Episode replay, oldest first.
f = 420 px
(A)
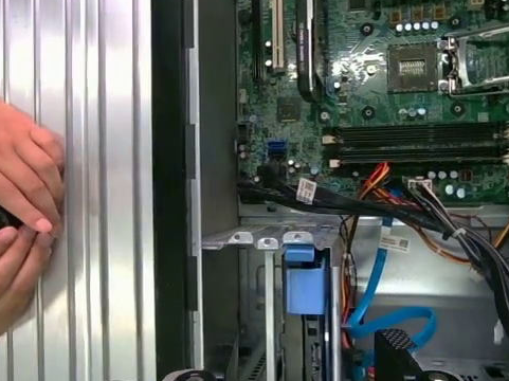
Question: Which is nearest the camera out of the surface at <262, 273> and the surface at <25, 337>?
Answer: surface at <262, 273>

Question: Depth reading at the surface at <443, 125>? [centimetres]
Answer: 34.4

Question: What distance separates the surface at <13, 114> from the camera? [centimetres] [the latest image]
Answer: 44.6

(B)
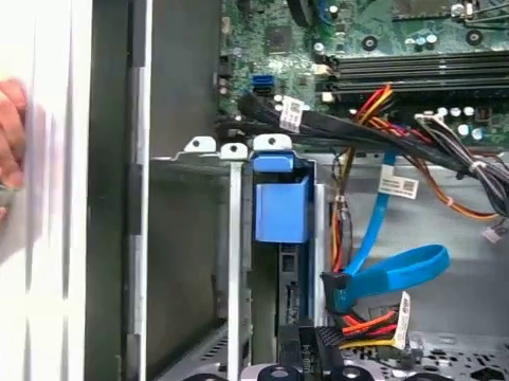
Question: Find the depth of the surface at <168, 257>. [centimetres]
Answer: 25.5

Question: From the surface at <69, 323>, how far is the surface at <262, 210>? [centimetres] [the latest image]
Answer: 29.5

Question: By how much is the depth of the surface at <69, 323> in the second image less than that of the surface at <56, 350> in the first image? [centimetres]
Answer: 7.1

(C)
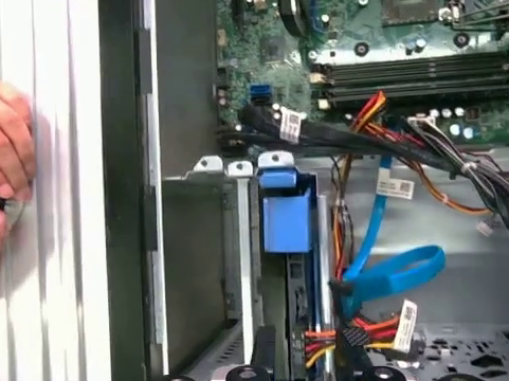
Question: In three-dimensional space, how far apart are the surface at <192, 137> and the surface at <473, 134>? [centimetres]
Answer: 20.5

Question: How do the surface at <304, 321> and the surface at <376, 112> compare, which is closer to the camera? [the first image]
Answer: surface at <304, 321>

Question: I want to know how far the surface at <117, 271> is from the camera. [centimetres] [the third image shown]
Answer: 20.3

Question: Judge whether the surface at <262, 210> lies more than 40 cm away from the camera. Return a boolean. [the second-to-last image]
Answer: False

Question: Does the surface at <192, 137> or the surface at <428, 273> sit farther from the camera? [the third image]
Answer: surface at <192, 137>

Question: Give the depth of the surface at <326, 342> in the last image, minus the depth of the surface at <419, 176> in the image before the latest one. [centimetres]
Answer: -12.0

